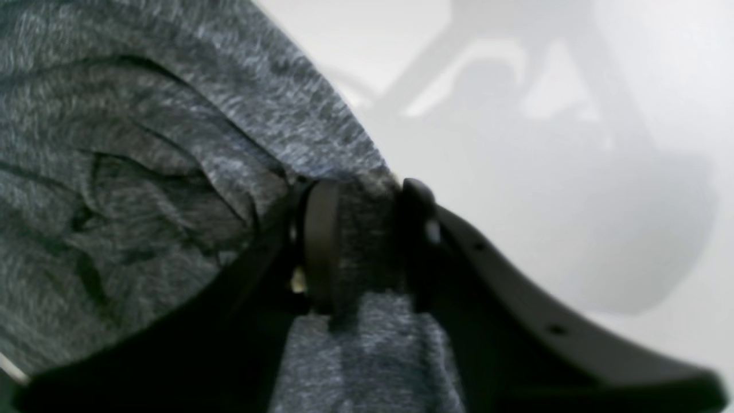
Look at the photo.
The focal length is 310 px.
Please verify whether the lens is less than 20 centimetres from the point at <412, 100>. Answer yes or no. yes
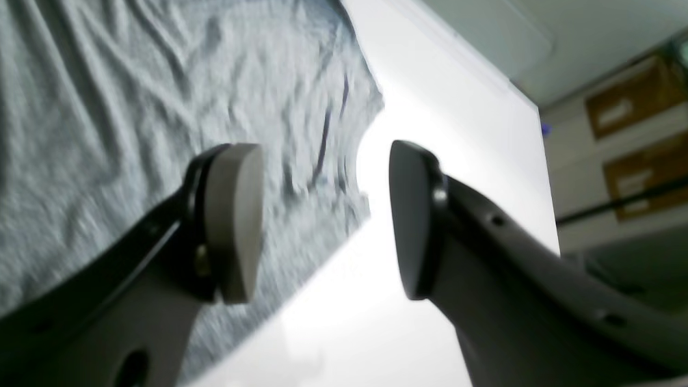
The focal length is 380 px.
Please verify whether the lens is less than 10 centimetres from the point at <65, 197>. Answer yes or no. no
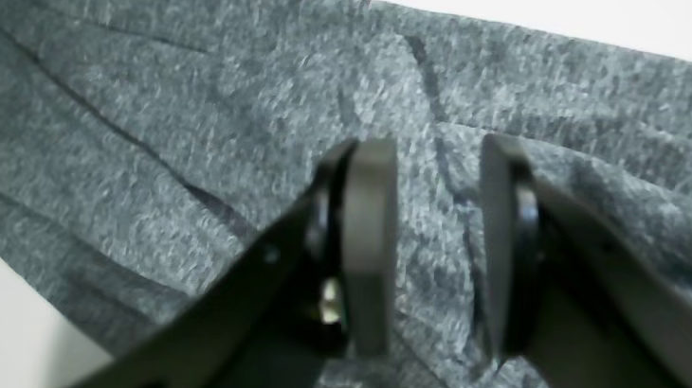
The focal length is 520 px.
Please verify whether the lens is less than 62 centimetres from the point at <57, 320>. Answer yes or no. yes
